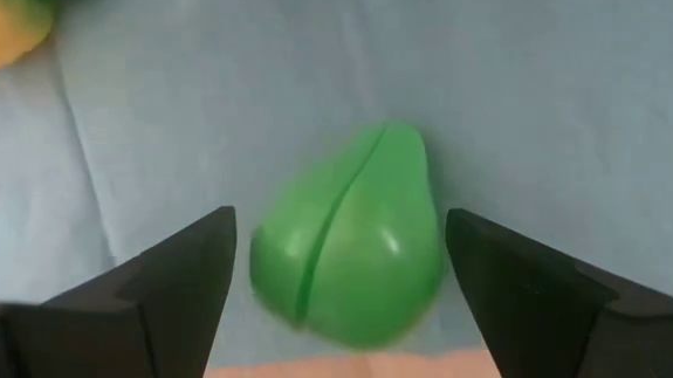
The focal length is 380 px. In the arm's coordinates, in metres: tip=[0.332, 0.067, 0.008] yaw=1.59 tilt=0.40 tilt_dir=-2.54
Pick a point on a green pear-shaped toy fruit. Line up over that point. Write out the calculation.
Green pear-shaped toy fruit: pixel (348, 253)
Going straight down, the gripper lands at: (348, 229)
Offset right in the picture ≈ 0.002 m
Offset up in the picture ≈ -0.002 m
Picture right, in the arm's axes = (cos(yaw), sin(yaw)) = (cos(1.59), sin(1.59)) = (-0.019, 1.000)
Picture up, in the arm's axes = (-sin(yaw), cos(yaw)) = (-1.000, -0.019)
Move = offset right · picture right + offset up · picture up = 0.002 · (-0.019, 1.000) + (-0.002) · (-1.000, -0.019) = (0.002, 0.002) m
Target = tip + move = (0.332, 0.067) + (0.002, 0.002) = (0.334, 0.069) m
Distance to move = √(0.002² + 0.002²) = 0.003 m
Lined up already (within 0.02 m)? 0.003 < 0.02, so yes
